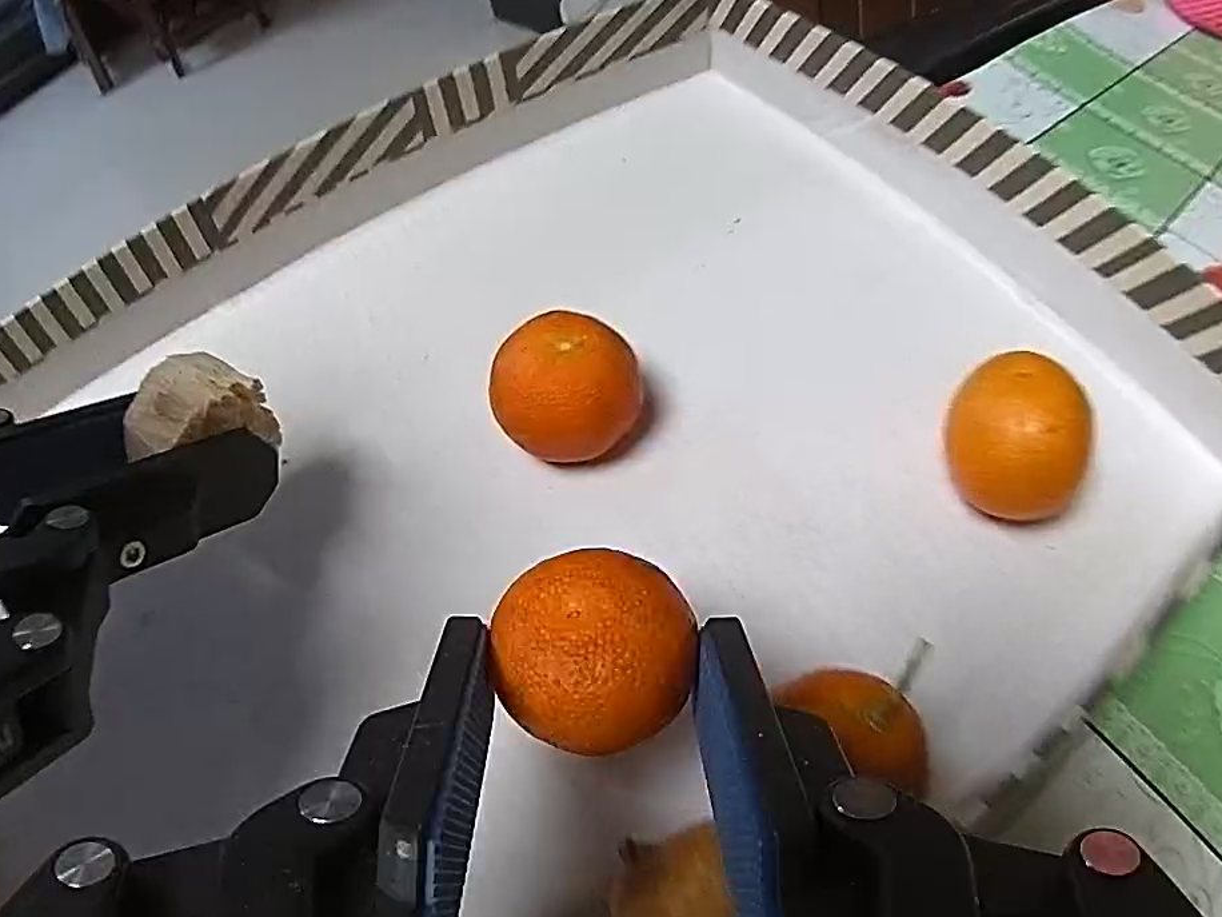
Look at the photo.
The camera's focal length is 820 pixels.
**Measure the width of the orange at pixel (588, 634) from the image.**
1.1 inches

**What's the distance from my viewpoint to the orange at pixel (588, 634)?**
4.3 inches

